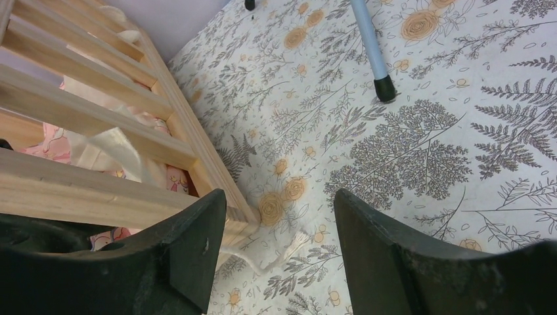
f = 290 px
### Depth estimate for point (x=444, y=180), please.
26.0cm

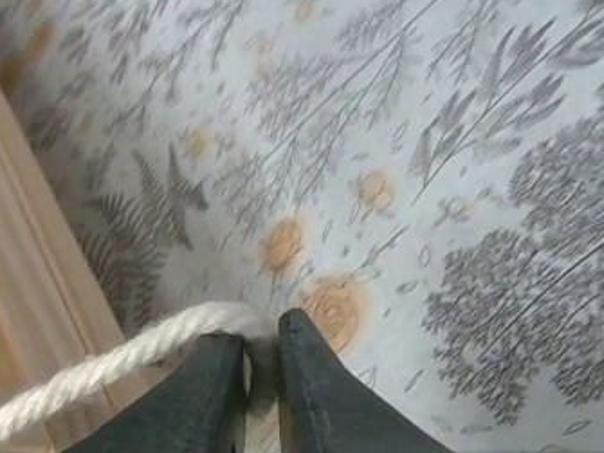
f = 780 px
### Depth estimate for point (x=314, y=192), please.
30.9cm

